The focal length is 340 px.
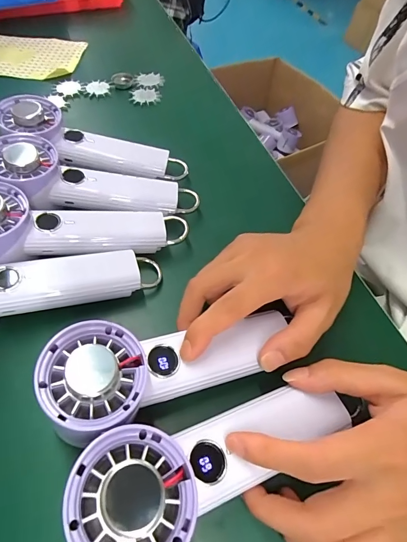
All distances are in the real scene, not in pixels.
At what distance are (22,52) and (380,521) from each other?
2.186 ft

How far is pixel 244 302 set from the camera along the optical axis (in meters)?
0.229

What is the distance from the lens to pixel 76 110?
0.430m

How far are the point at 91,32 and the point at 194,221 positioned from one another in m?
0.481

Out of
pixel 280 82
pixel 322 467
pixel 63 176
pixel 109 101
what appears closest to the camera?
pixel 322 467

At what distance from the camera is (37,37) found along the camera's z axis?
505 mm

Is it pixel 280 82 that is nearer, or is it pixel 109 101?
pixel 109 101

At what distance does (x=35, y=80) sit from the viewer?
0.455 meters

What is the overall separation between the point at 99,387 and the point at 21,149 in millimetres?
213

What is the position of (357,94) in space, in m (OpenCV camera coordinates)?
(0.160, -0.187, 0.368)

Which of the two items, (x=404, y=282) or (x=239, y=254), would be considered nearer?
(x=239, y=254)

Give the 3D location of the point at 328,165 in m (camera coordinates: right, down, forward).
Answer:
(0.123, -0.107, 0.350)

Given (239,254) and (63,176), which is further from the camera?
(63,176)

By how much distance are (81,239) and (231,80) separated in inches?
39.89

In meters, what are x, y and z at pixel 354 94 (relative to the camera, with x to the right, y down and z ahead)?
(0.158, -0.189, 0.369)

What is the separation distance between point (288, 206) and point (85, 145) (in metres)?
0.227

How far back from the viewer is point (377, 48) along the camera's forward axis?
1.044 feet

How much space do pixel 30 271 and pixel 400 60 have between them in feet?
1.084

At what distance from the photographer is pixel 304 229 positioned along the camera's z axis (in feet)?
0.985

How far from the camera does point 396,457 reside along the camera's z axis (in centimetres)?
18.5

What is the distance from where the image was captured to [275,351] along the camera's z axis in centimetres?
23.5

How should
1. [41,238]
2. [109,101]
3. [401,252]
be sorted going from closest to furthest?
[41,238], [401,252], [109,101]

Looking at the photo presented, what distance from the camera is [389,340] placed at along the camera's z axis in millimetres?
292
